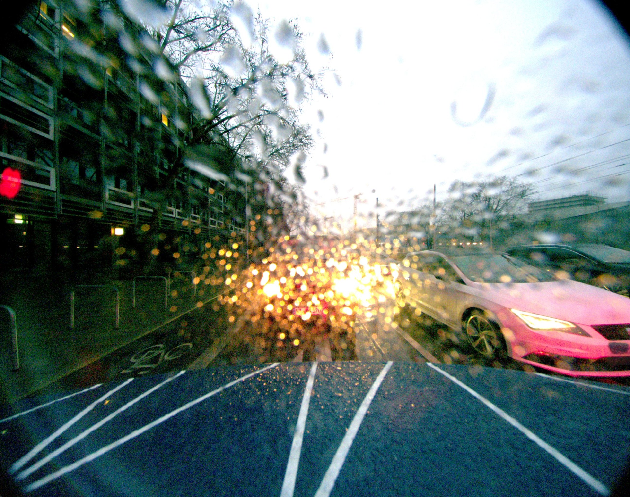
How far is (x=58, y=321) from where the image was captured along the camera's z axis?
17.0 ft

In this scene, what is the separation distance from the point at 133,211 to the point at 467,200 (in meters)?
64.4

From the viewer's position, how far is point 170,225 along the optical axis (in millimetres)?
20530

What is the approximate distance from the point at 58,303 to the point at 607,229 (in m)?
54.6

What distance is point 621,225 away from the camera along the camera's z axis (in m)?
29.6

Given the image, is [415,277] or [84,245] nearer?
[415,277]

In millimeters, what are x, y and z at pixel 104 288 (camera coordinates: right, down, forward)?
(-8786, 1561, 9200)

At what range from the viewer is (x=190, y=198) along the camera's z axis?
77.1 feet

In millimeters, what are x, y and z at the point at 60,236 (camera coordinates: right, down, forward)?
(-18339, -1060, 15873)

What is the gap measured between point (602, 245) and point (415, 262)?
153 ft

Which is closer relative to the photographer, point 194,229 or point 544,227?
point 194,229

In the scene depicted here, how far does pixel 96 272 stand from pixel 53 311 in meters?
10.9

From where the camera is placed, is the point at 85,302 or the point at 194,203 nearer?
the point at 85,302

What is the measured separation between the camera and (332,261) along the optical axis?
5.31 metres

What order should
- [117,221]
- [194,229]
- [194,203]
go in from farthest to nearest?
[194,203]
[194,229]
[117,221]

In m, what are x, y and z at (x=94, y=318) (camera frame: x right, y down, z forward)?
(-5.46, 1.68, 5.45)

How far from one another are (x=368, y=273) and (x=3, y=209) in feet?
50.7

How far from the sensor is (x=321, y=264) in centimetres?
520

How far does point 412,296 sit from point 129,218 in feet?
67.8

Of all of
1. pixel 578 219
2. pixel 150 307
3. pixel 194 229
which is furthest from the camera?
pixel 578 219

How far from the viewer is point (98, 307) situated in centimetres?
645

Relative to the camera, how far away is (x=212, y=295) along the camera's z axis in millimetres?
8368

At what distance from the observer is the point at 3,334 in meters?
4.42
